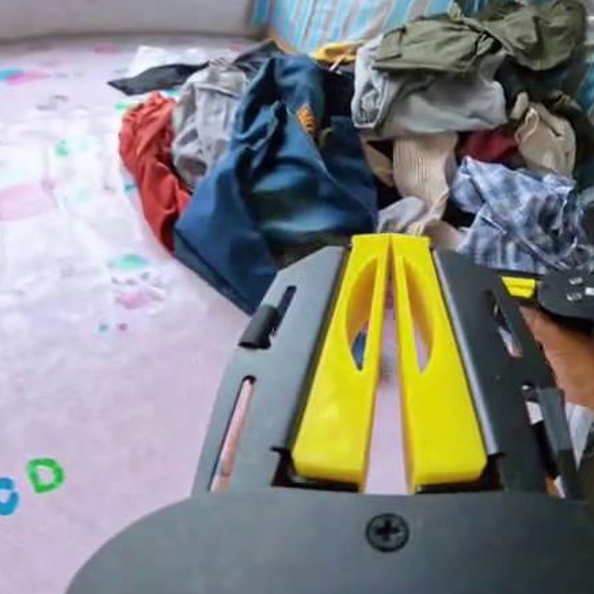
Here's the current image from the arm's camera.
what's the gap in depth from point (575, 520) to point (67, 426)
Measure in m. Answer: 0.377m
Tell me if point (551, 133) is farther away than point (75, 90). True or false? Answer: False
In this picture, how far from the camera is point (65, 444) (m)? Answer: 0.406m
